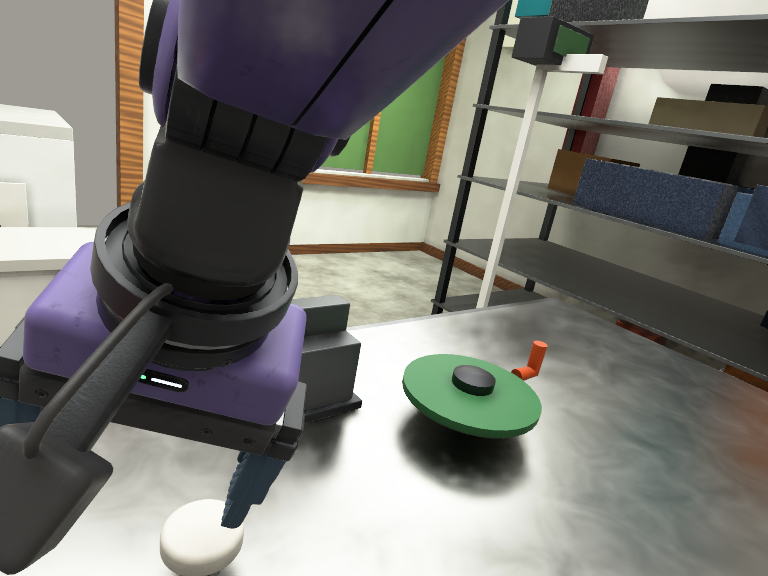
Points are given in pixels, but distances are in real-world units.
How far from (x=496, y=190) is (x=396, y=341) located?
3670 millimetres

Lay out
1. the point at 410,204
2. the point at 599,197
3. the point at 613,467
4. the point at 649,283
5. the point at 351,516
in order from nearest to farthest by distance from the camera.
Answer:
1. the point at 351,516
2. the point at 613,467
3. the point at 599,197
4. the point at 649,283
5. the point at 410,204

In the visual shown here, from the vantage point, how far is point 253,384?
0.183 meters

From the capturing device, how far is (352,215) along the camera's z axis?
4.229 meters

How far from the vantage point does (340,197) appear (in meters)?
4.089

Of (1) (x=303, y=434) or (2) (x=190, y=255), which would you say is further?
(1) (x=303, y=434)

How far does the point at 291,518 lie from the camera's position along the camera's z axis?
354 mm

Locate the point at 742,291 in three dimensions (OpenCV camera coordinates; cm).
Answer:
(204.2, 2.0, 277.8)

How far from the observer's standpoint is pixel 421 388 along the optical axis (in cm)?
48.5

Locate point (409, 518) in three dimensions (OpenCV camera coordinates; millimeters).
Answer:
(19, 176, 373)

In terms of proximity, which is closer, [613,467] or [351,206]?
[613,467]

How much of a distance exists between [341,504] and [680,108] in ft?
9.823

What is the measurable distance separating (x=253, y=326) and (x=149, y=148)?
340.0cm

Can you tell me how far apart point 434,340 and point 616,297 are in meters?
2.054

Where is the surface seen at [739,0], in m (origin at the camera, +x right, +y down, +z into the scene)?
(1.962, -1.587, 2.692)

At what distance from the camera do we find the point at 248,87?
0.284 feet

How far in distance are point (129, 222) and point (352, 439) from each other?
0.341 metres

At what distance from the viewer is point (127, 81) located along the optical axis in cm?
288.9

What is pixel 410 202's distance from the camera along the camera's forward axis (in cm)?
456.8

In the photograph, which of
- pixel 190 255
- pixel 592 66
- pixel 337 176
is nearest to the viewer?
pixel 190 255

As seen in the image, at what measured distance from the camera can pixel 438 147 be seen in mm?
4502

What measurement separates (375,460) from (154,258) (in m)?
0.329

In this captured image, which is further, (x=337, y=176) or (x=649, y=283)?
(x=337, y=176)
